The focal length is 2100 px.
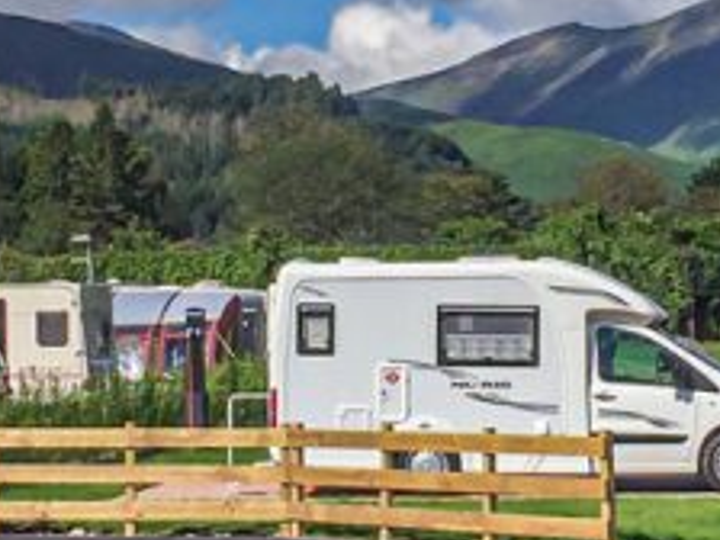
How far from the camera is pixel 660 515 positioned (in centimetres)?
1987

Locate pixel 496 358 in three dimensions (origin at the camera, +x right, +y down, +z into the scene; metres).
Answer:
(1.43, 0.92, 22.03)

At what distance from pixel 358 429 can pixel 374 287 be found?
1.52m

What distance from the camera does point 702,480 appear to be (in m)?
22.4

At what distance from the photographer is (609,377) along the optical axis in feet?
72.9

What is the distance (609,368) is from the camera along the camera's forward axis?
22219 millimetres

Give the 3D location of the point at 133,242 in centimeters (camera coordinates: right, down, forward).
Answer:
(-691, -86, 6496)

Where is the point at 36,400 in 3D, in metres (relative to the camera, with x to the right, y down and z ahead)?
(-4.05, 1.62, 26.86)

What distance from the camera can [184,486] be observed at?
78.3ft

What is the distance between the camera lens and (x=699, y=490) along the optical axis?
74.0 feet

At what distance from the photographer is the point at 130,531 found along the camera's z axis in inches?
804

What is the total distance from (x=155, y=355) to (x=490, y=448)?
19.1m

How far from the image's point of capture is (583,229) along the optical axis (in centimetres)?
6242

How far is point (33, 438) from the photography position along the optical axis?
68.3ft
